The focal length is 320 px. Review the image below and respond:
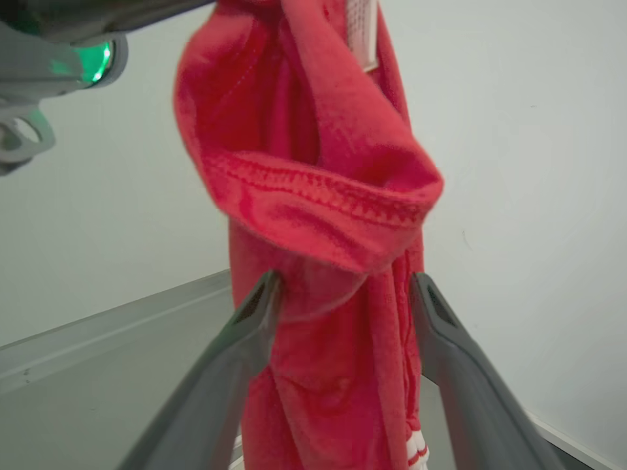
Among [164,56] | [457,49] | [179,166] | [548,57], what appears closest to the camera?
[548,57]

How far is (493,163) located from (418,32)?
276 millimetres

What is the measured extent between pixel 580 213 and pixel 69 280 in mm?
908

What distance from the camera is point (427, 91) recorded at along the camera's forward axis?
588mm

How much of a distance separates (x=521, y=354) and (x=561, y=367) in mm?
68

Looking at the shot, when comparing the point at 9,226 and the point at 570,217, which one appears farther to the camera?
the point at 9,226

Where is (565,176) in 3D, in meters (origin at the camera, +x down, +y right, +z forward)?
(-0.090, 0.378, 0.440)

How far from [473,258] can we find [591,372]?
27.3 centimetres

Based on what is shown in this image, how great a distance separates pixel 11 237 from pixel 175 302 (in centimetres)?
36.5

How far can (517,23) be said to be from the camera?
1.484 feet

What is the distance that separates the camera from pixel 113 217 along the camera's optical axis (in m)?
0.69

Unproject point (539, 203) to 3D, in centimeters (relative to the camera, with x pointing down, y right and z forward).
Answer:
(-5.3, 36.1, 47.5)

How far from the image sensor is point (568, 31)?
405 mm

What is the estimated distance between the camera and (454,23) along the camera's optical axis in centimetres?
52.4

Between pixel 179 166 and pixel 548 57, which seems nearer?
pixel 548 57

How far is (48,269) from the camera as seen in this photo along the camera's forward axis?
0.62m

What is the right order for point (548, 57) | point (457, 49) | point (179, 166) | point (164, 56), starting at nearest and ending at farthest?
point (548, 57)
point (457, 49)
point (164, 56)
point (179, 166)

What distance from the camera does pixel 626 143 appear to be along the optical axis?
377 mm

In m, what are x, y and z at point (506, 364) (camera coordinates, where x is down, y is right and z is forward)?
(0.256, 0.380, 0.569)

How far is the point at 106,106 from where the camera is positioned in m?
0.59

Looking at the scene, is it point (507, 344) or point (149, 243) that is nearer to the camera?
point (507, 344)

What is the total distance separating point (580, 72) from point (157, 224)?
32.51 inches

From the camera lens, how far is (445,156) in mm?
586
